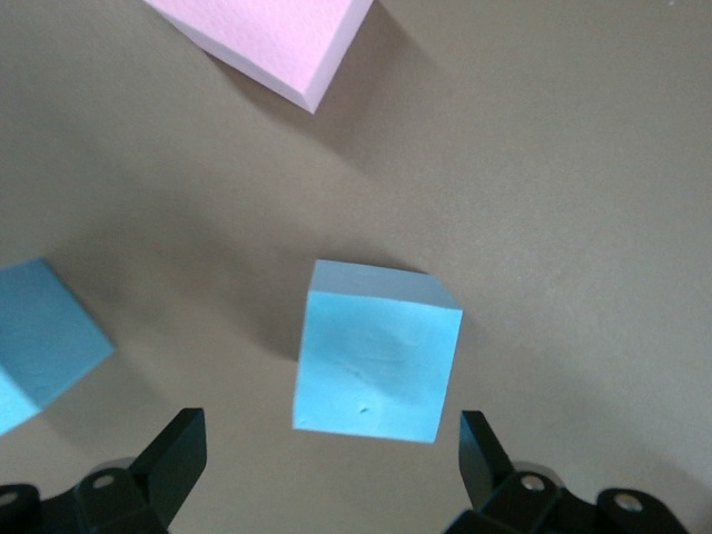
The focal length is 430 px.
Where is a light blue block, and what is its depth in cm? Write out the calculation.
Position in the image: (382, 327)
Endpoints: (301, 343), (452, 363)
Size in pixels = √((452 - 301)² + (363 - 343)²) = 152 px
Real size ≈ 5.6 cm
Depth = focal length × real size / size in pixels = 430 × 5.6 / 152 = 15.8 cm
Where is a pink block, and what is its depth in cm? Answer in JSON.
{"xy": [287, 43], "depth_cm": 14.1}
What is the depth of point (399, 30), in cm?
19.6
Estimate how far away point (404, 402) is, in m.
0.163
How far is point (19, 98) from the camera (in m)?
0.195
